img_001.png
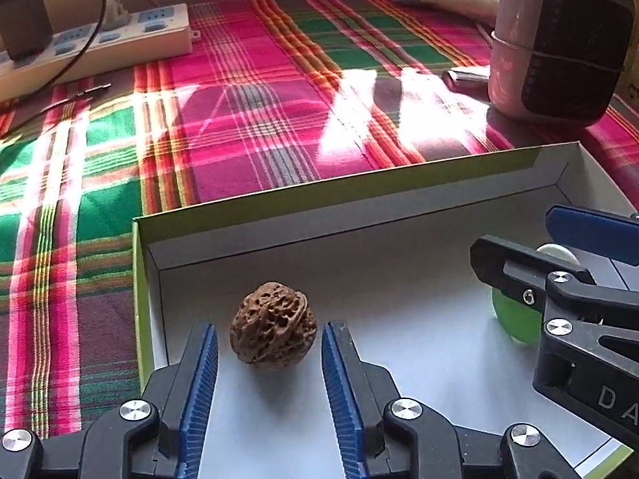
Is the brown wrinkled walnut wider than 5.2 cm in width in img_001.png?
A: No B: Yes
A: No
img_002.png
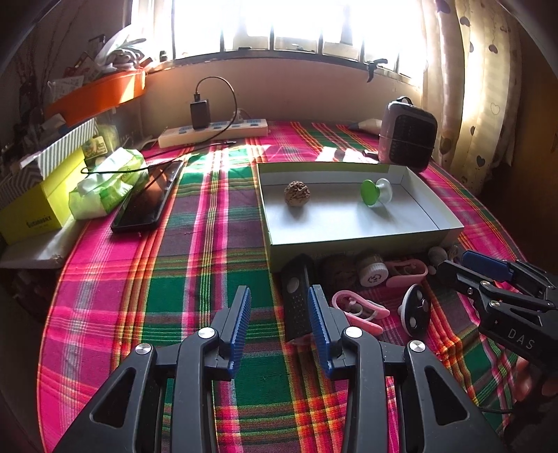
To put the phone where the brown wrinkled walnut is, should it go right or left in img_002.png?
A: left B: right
B: right
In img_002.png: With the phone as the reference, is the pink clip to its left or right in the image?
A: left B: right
B: right
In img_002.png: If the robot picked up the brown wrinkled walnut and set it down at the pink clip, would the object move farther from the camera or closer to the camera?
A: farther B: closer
B: closer
